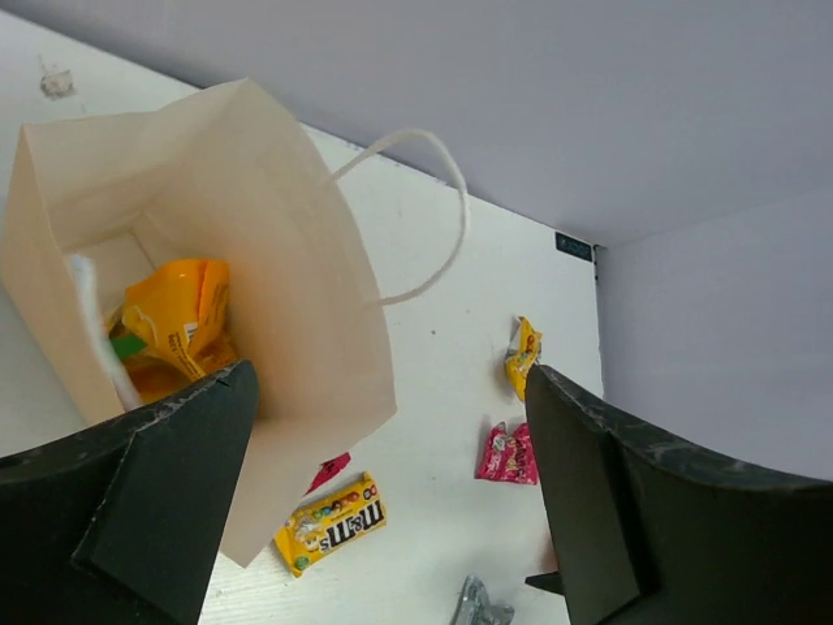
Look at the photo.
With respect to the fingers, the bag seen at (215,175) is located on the left.
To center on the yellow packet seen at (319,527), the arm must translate left.
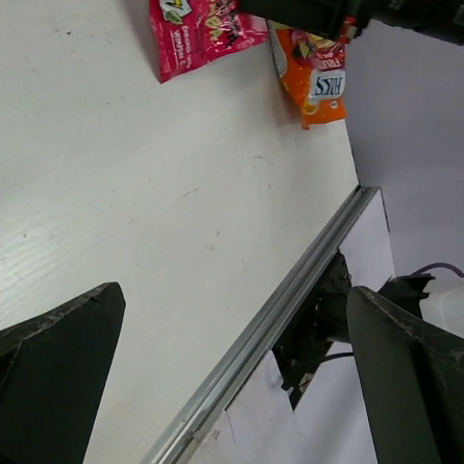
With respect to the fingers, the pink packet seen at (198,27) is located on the left.
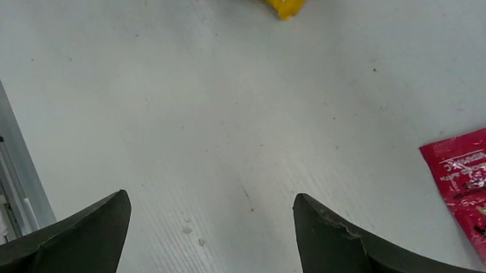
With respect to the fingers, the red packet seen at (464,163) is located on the right.
